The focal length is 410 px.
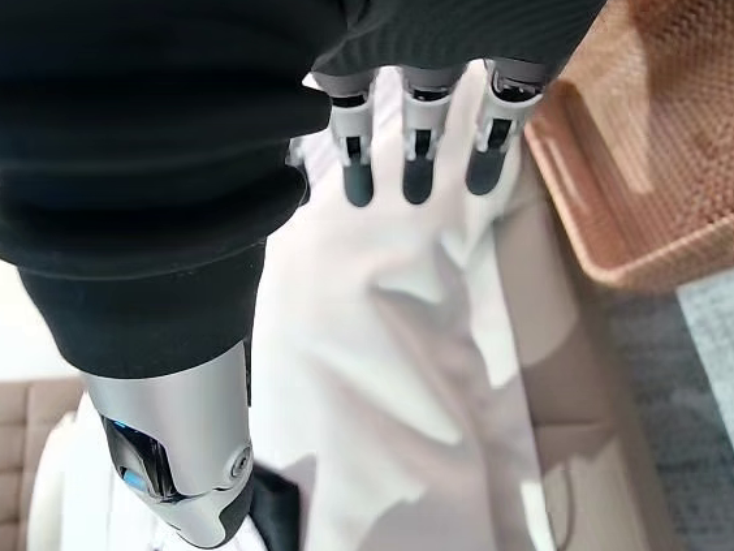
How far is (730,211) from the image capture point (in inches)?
14.63

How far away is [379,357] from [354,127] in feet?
0.816

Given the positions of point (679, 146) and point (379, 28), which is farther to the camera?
point (679, 146)

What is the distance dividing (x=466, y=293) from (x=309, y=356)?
17.8cm

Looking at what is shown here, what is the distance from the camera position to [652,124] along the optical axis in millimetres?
417

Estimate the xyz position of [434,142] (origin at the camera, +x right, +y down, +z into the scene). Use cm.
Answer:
(2.6, -5.2, 16.7)

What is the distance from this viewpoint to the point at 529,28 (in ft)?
0.293

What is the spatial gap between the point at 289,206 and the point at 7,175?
0.120ft

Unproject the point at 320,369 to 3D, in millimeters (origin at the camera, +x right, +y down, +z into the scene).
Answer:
(-41, 83, 360)

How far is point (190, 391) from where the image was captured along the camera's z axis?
0.073 m

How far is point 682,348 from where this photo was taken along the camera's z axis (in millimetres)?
491

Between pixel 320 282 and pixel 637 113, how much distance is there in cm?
35.5

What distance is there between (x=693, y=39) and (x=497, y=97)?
39.9 cm

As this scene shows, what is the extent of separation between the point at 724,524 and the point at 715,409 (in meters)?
0.122

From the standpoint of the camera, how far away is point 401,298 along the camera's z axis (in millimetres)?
391

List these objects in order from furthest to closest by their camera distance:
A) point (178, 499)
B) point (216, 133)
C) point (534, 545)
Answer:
1. point (534, 545)
2. point (178, 499)
3. point (216, 133)

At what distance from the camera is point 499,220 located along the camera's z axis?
0.445 m

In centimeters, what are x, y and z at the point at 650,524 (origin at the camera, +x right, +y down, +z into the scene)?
(23.0, 20.2, 32.7)

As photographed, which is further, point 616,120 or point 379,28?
point 616,120

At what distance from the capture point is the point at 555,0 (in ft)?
0.275

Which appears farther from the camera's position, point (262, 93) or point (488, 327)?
point (488, 327)

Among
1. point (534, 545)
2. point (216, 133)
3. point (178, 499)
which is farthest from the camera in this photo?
point (534, 545)

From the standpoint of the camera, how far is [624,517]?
32.8 cm
